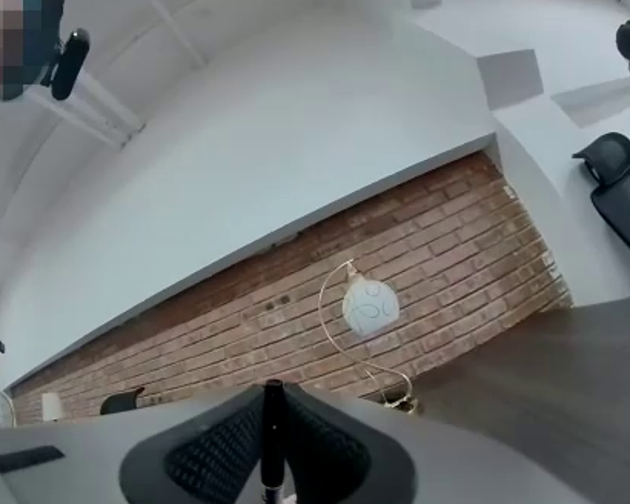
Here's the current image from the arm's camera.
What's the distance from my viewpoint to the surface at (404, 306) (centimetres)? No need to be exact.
82 centimetres.
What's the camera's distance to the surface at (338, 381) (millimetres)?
778 millimetres.
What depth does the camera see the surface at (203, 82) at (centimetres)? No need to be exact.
138 centimetres.
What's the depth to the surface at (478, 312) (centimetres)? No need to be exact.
76 centimetres.
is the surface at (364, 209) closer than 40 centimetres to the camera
No.
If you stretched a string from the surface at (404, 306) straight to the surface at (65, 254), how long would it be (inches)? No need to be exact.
93 inches.
